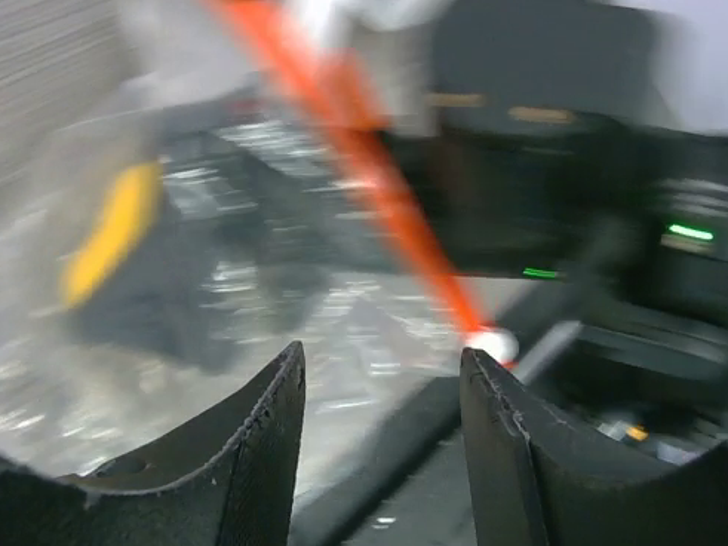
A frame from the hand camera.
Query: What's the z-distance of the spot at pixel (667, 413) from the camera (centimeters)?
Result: 34.2 cm
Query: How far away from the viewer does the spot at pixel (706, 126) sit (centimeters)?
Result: 56.9 cm
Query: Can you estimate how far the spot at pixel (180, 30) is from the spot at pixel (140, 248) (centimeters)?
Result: 17.3 cm
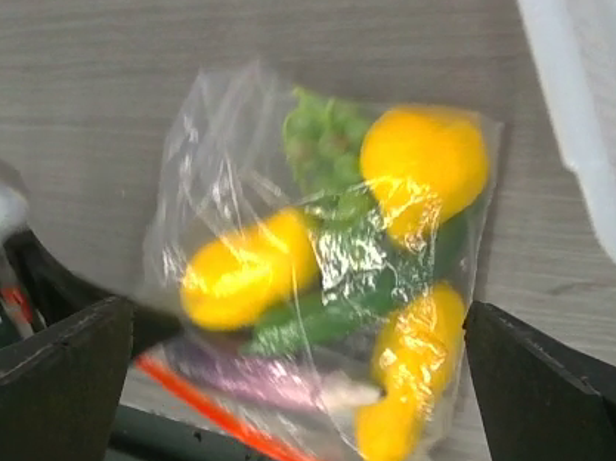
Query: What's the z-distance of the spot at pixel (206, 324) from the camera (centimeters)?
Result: 38.6 cm
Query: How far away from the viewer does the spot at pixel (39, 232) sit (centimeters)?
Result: 51.2 cm
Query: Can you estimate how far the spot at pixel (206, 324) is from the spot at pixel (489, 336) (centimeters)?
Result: 28.2 cm
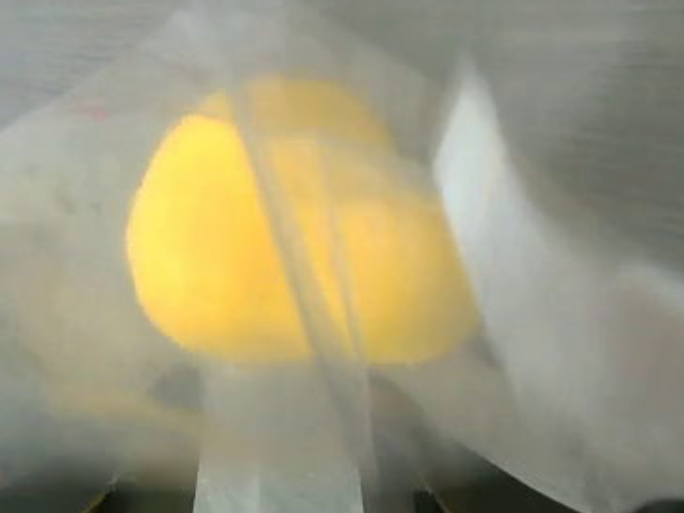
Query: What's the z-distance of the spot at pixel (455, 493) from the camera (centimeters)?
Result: 8.6 cm
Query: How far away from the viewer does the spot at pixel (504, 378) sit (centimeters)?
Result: 17.9 cm
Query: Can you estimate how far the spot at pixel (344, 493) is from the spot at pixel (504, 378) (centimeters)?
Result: 7.5 cm
